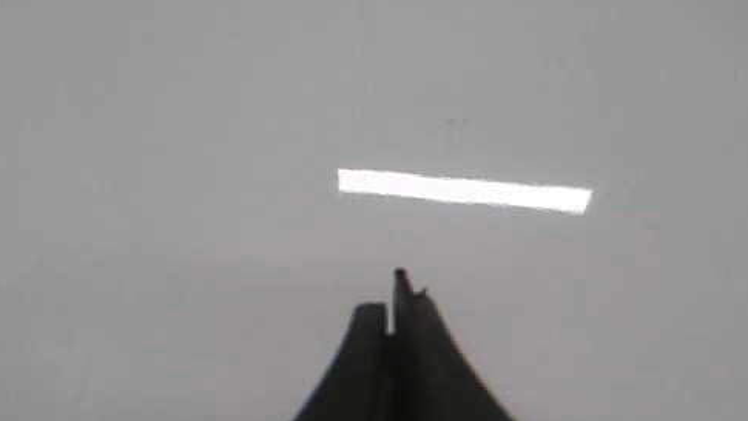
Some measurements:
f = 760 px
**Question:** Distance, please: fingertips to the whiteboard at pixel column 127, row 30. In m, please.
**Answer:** About 0.268 meters.

